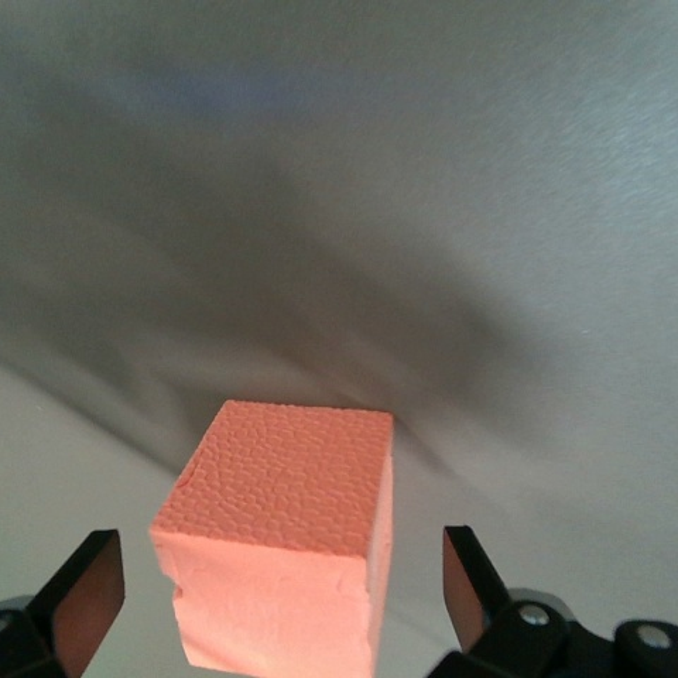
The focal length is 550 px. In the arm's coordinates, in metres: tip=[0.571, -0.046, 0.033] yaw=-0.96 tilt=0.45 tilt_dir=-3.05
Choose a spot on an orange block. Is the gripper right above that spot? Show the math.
Orange block: pixel (281, 544)
Where the gripper would land: (284, 540)
Error right in the image ≈ 0.007 m
Error up in the image ≈ 0.026 m
Image right, in the arm's axes = (cos(yaw), sin(yaw)) = (cos(-0.96), sin(-0.96)) = (0.574, -0.819)
Image up, in the arm's axes = (-sin(yaw), cos(yaw)) = (0.819, 0.574)
Move = error right × image right + error up × image up = 0.007 × (0.574, -0.819) + 0.026 × (0.819, 0.574) = (0.025, 0.009) m
Target = tip + move = (0.571, -0.046) + (0.025, 0.009) = (0.596, -0.037) m
Distance to move = √(0.025² + 0.009²) = 0.027 m
Lined up (within 0.02 m)? 0.027 ≥ 0.02, so no
